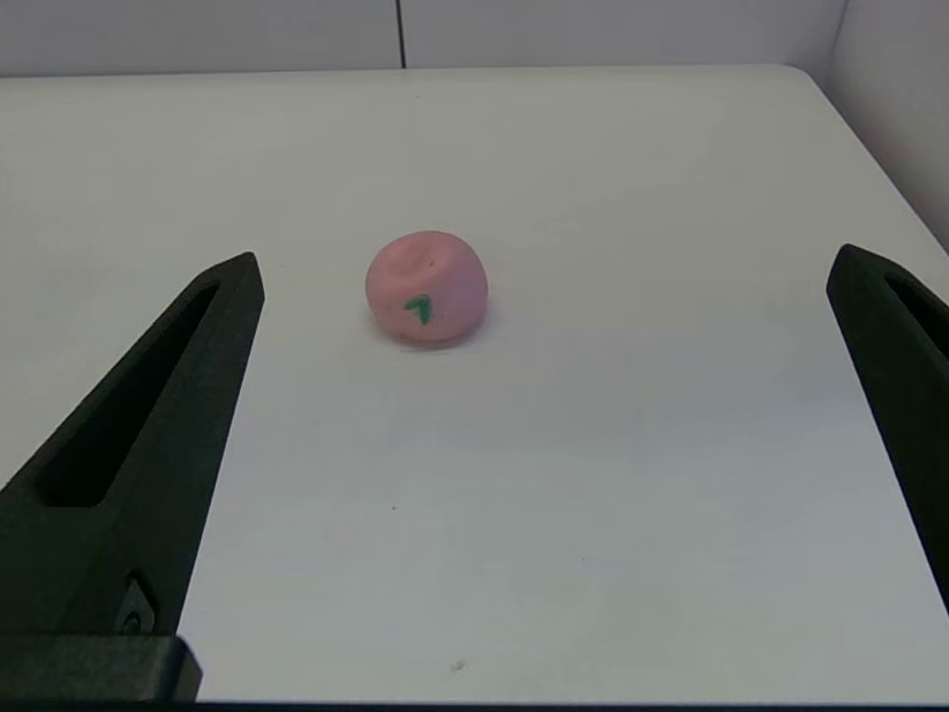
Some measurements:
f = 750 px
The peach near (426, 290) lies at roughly 0.350 meters from the camera.
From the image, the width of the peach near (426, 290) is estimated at 0.060 meters.
